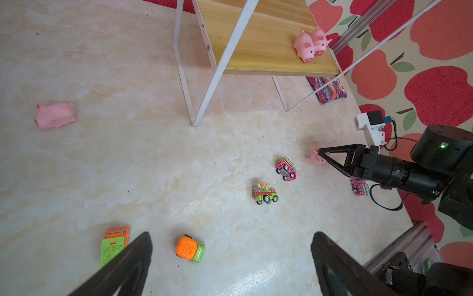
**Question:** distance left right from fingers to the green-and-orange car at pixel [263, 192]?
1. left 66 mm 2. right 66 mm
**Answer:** 2.

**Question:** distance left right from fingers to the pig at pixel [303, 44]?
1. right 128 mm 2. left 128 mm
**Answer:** 1.

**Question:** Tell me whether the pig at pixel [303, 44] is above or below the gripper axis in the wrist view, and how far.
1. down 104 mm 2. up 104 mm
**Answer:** 2.

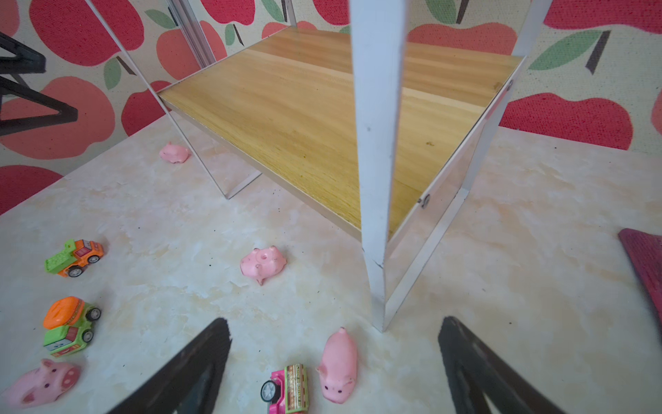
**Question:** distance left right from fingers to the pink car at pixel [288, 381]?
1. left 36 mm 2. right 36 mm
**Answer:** 1.

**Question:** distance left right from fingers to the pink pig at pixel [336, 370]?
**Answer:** Right 4 mm

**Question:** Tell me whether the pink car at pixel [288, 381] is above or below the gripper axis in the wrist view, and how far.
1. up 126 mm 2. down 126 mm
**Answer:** 2.

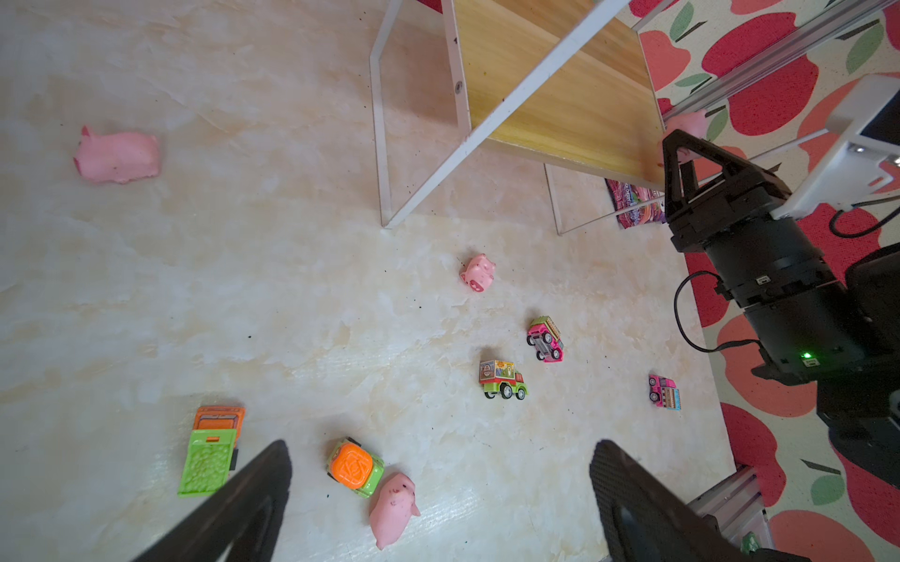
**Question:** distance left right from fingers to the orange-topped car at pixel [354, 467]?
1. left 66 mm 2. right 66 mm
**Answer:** 1.

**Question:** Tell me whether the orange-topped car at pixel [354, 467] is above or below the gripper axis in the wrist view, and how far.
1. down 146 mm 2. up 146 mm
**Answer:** 1.

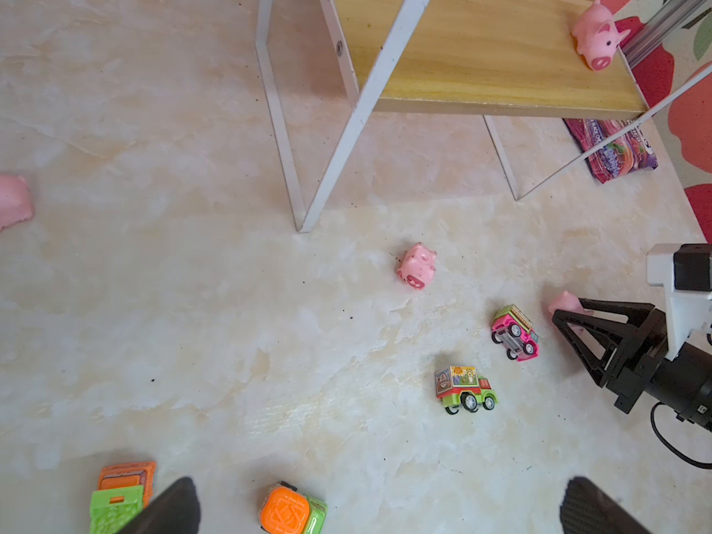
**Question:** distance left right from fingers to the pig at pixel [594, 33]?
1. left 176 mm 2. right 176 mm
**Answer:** 2.

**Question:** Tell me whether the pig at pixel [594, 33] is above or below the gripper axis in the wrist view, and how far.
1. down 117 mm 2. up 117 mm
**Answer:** 2.

